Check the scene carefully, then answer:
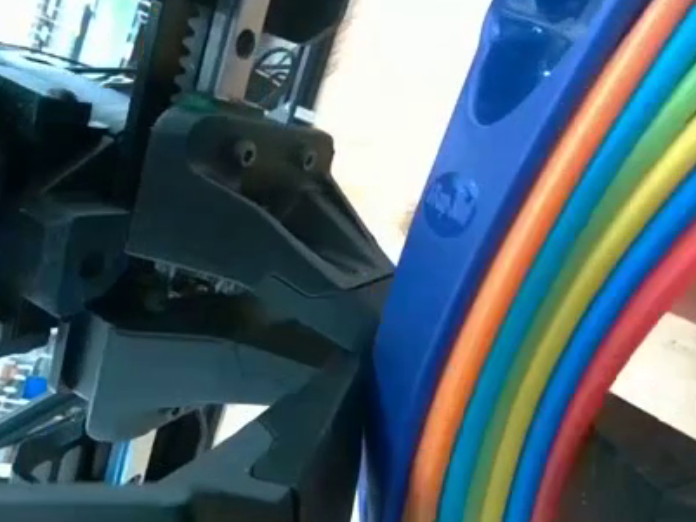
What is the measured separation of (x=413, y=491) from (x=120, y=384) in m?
0.08

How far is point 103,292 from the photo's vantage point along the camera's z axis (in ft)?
0.42

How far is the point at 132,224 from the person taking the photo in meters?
0.12

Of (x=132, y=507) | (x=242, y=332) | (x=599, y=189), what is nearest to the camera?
(x=132, y=507)

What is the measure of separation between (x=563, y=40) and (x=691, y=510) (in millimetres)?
51

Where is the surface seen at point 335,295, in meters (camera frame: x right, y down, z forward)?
(-0.002, 0.007, 0.116)

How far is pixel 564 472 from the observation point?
7.4 cm

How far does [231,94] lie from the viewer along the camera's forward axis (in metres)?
0.14

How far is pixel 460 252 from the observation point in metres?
0.07

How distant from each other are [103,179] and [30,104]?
0.02m

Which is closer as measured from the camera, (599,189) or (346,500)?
(599,189)

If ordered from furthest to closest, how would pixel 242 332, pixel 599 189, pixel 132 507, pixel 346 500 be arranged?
pixel 242 332 → pixel 346 500 → pixel 599 189 → pixel 132 507

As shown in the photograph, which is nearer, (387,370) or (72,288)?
(387,370)

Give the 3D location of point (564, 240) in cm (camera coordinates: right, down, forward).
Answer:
(2.5, -0.2, 6.3)

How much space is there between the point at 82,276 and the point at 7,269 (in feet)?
0.06

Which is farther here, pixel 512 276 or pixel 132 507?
pixel 512 276

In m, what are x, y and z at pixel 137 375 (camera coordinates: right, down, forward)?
(-0.046, 0.025, 0.127)

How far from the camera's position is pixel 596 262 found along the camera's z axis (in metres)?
0.06

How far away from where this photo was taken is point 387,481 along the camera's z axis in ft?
0.26

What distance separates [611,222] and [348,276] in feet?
0.23

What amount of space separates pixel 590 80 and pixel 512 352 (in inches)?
1.28

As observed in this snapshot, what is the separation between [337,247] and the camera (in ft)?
0.45

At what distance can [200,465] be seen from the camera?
0.06 metres
